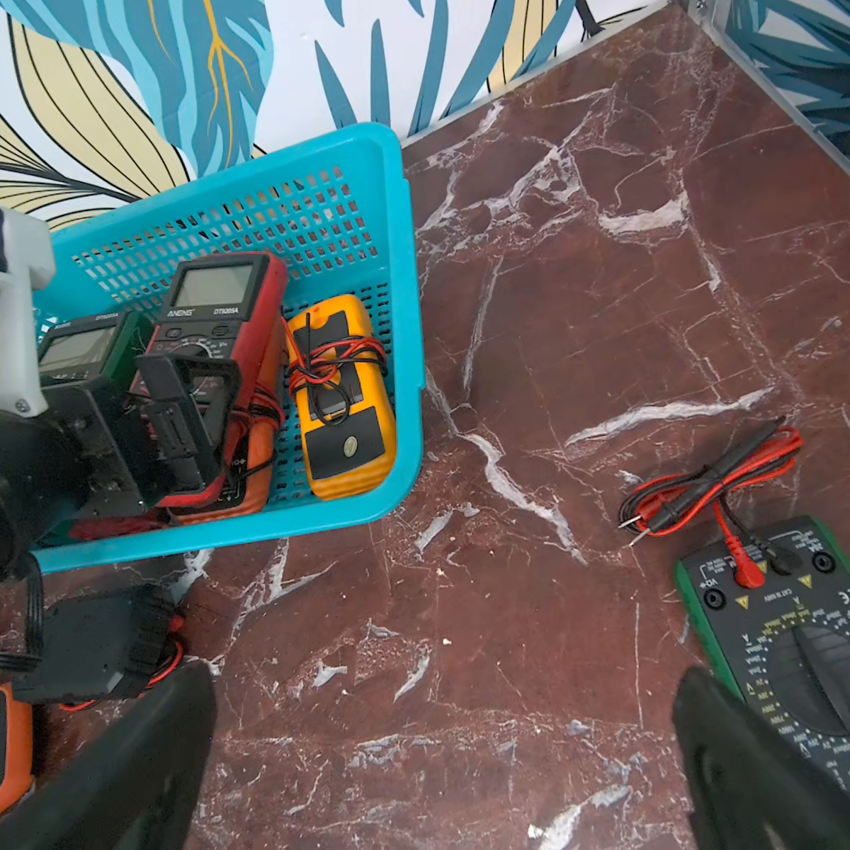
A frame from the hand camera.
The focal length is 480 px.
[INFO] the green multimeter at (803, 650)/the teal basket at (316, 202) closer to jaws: the green multimeter
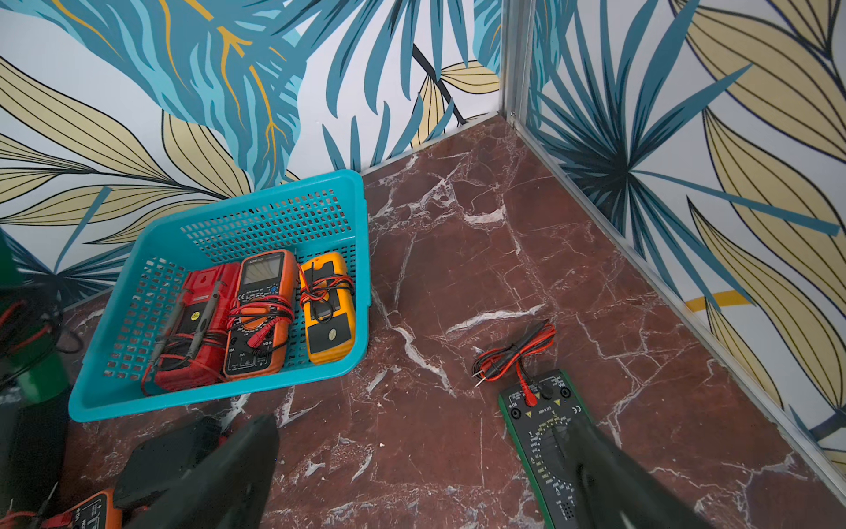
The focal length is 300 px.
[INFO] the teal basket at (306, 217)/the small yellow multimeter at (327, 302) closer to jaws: the small yellow multimeter
